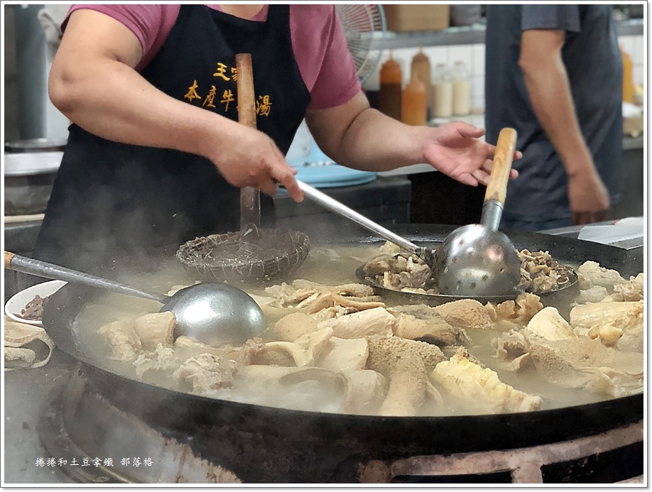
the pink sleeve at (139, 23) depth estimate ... 184cm
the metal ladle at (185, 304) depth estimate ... 162cm
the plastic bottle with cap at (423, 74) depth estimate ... 357cm
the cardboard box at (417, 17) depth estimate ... 345cm
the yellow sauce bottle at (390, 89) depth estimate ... 330cm
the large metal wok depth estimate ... 141cm
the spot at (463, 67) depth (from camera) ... 373cm
